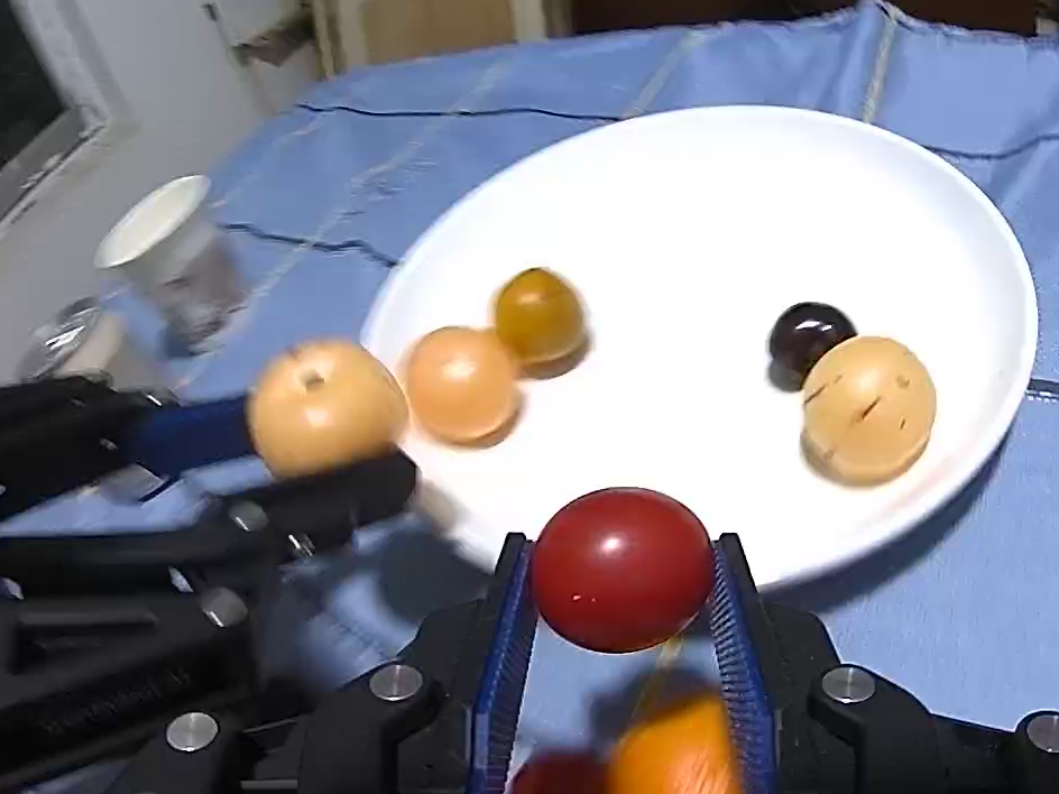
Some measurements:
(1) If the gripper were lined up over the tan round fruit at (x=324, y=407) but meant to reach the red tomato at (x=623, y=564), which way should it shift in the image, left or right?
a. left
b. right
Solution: b
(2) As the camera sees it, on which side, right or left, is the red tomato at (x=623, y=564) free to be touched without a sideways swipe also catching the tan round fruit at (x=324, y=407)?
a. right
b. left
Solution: a
